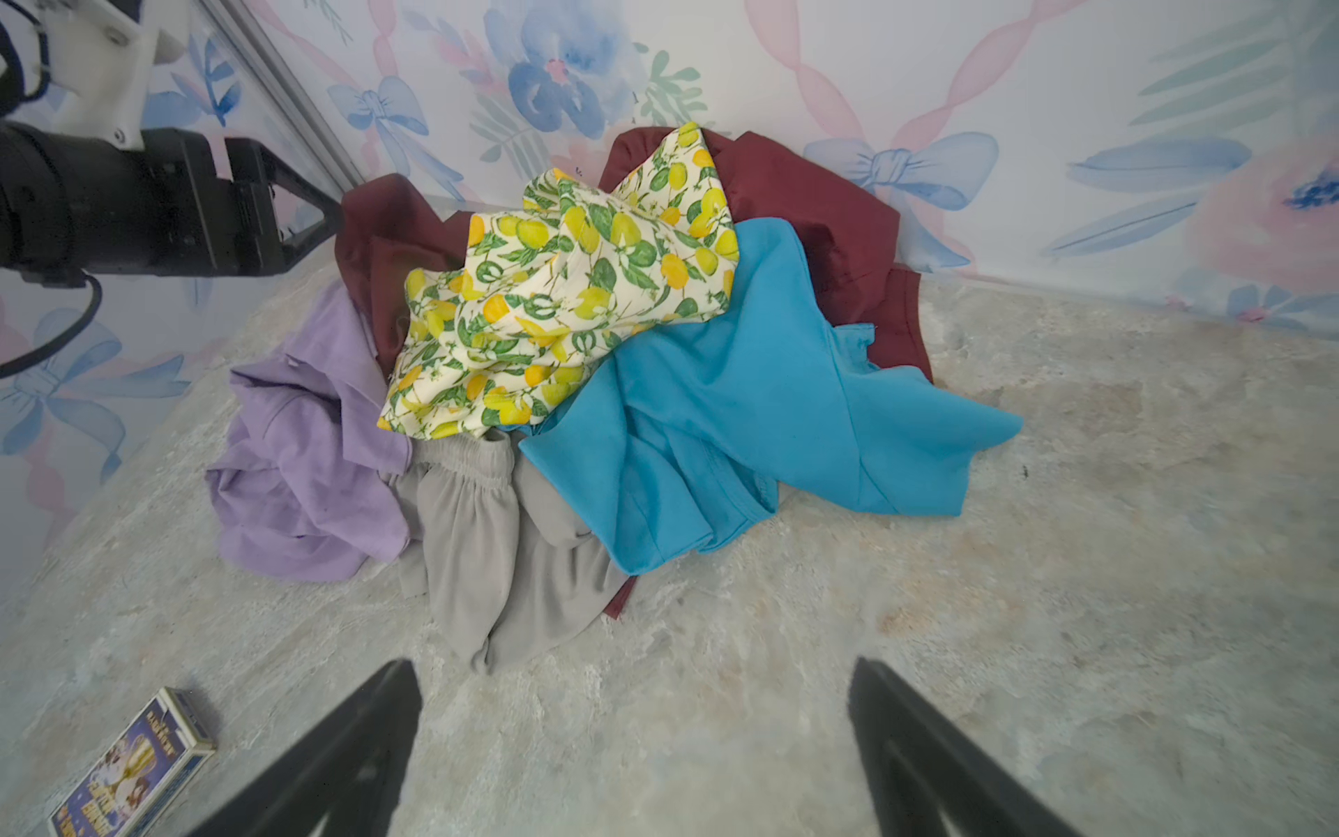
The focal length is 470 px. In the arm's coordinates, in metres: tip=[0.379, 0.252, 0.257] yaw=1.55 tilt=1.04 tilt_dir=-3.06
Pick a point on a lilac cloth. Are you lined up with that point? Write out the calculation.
Lilac cloth: at (309, 513)
Spot straight below the gripper: (695, 717)
Gap right in the image ≈ -0.287 m
Gap up in the image ≈ 0.130 m
Image right, in the arm's axes = (cos(yaw), sin(yaw)) = (cos(1.55), sin(1.55)) = (0.021, 1.000)
Image up, in the arm's axes = (-sin(yaw), cos(yaw)) = (-1.000, 0.021)
Move = gap right × image right + gap up × image up = -0.287 × (0.021, 1.000) + 0.130 × (-1.000, 0.021) = (-0.136, -0.284) m
Target = tip + move = (0.379, 0.252) + (-0.136, -0.284) = (0.243, -0.032) m
Length of the move = √((-0.136)² + (-0.284)²) = 0.315 m
Lined up (within 0.02 m)? 0.315 ≥ 0.02, so no
